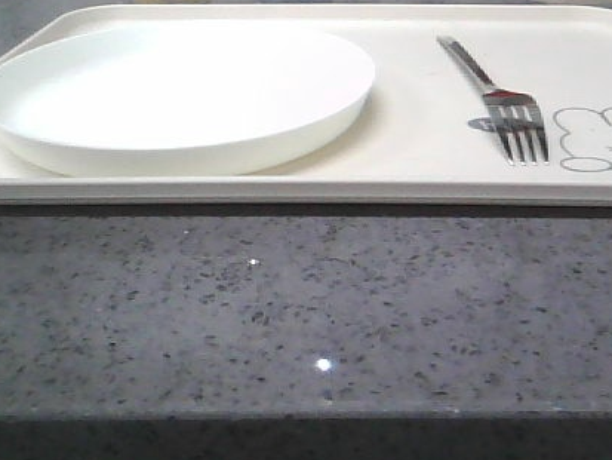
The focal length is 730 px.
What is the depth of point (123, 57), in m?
0.418
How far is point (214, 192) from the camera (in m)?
0.267
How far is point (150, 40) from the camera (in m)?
0.427
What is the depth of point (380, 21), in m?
0.506
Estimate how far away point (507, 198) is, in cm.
26.6
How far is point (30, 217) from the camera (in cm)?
27.6
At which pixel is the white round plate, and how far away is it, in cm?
(46, 101), 37.0 cm
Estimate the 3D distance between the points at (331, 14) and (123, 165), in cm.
26.5
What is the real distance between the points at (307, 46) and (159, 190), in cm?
17.6
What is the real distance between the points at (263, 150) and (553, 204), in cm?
11.2
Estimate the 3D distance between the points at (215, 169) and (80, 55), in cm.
16.7
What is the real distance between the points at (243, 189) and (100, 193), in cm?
5.3
